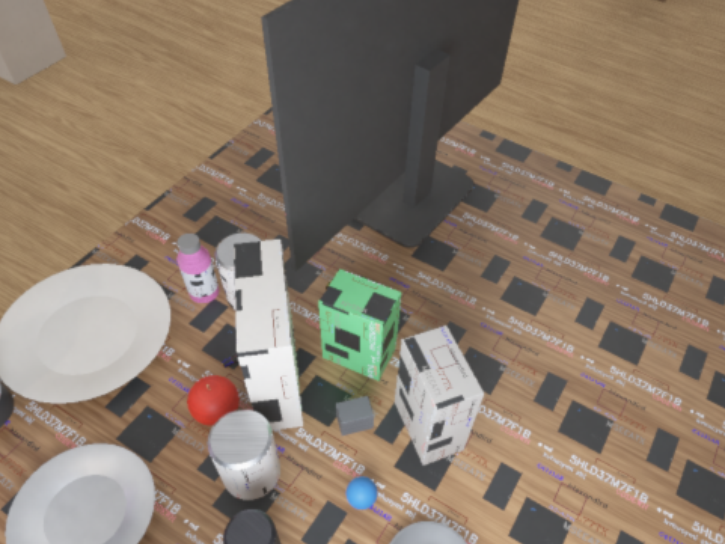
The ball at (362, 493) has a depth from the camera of 722 mm.
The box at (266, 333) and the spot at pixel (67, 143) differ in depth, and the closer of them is the box at (266, 333).
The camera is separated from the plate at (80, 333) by 908 mm.
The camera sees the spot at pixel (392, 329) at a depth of 825 mm.
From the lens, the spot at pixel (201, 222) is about 1064 mm away.
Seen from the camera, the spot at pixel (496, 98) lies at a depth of 2398 mm.
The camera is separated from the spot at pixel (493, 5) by 1007 mm.
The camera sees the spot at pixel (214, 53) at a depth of 2555 mm.
